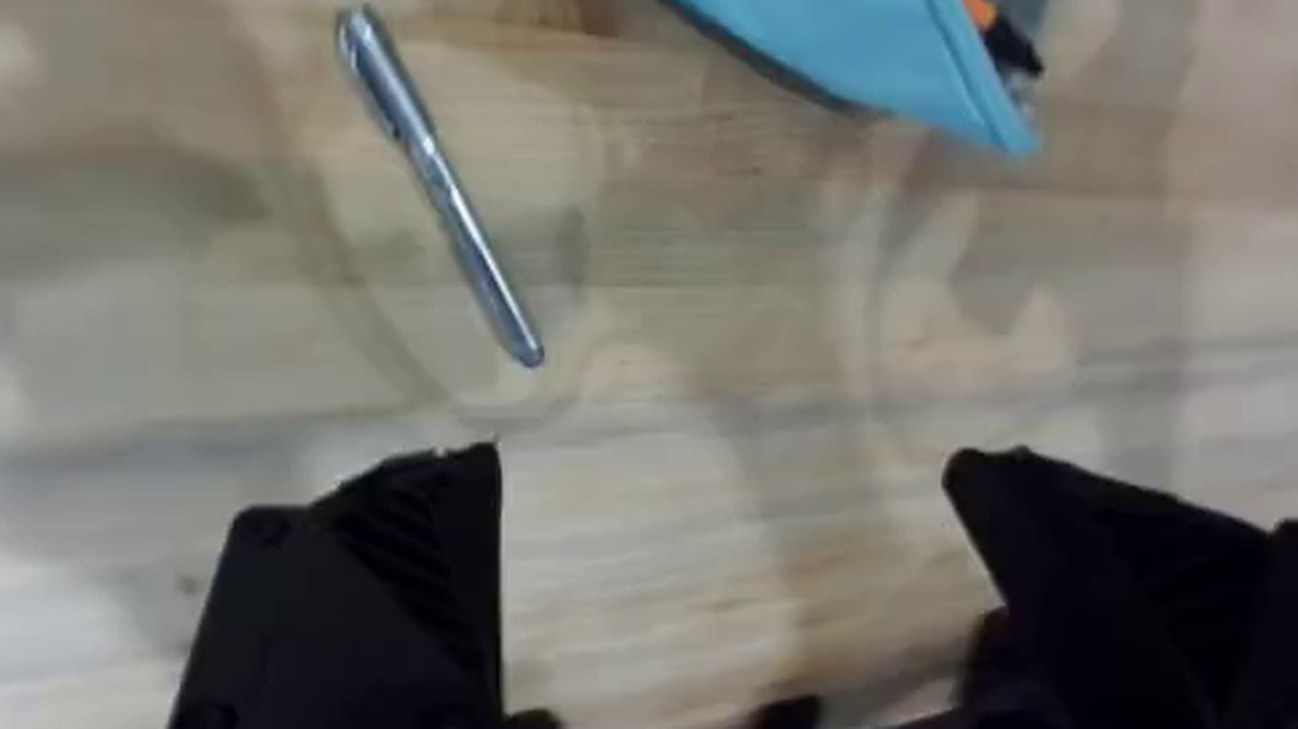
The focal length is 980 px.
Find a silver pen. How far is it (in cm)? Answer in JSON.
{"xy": [366, 41], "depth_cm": 30.3}
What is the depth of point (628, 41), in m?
0.354
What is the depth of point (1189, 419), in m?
0.618
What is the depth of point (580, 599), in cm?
43.2
